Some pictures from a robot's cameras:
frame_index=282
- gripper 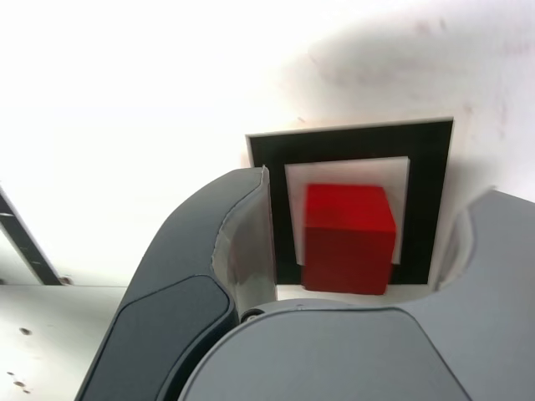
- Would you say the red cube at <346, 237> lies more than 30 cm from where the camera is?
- no
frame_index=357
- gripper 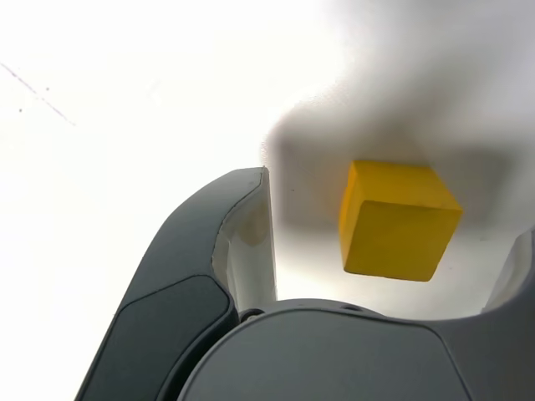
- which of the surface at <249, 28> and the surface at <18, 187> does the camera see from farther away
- the surface at <18, 187>
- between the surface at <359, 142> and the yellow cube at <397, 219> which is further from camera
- the surface at <359, 142>
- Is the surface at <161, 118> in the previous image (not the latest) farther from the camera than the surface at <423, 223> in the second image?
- yes
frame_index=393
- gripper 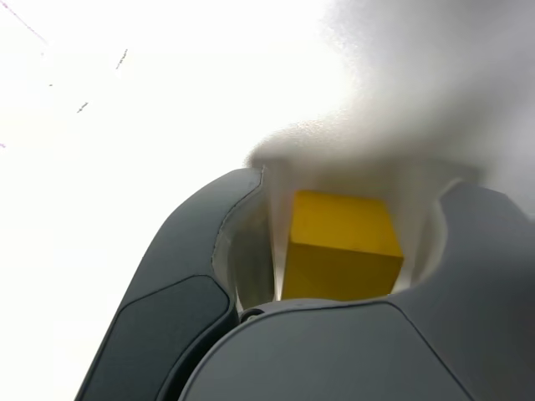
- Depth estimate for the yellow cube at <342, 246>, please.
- 11.5 cm
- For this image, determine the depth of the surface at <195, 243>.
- 8.3 cm
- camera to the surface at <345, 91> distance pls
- 12.5 cm
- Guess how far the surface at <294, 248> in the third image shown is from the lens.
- 11.7 cm
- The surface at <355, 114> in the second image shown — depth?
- 15.3 cm
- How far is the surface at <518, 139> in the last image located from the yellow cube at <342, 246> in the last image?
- 8.1 cm
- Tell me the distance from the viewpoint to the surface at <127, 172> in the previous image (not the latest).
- 18.4 cm
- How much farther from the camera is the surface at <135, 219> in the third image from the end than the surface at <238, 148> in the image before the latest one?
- 3.9 cm
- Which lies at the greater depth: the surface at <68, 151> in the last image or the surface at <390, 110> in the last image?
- the surface at <68, 151> in the last image
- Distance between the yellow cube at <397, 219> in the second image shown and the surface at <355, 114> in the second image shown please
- 5.3 cm
